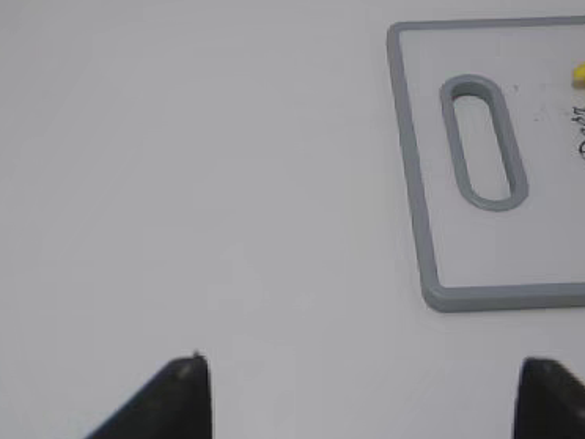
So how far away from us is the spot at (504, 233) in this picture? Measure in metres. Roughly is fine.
0.41 meters
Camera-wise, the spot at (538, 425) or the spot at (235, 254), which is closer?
The spot at (538, 425)
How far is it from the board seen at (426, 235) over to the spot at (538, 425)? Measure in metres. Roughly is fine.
0.32 meters
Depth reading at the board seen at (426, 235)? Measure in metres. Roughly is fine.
0.42 meters
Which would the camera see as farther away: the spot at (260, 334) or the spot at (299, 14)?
The spot at (299, 14)
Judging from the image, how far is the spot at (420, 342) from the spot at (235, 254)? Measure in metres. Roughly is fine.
0.11 meters
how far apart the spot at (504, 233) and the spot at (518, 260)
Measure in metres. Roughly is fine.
0.02 meters
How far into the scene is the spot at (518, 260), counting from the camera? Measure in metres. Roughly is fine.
0.40 meters
